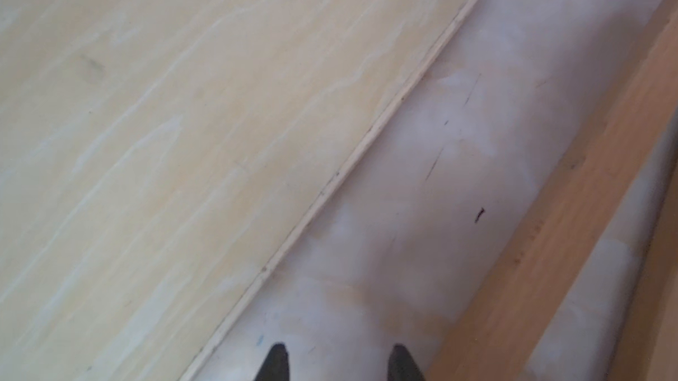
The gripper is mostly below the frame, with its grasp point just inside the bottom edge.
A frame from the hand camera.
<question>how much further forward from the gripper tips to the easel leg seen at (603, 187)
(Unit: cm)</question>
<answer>Approx. 5.0 cm.</answer>
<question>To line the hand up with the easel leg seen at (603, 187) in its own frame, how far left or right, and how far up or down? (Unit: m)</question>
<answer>The gripper should go 0.094 m right and 0.021 m up.</answer>
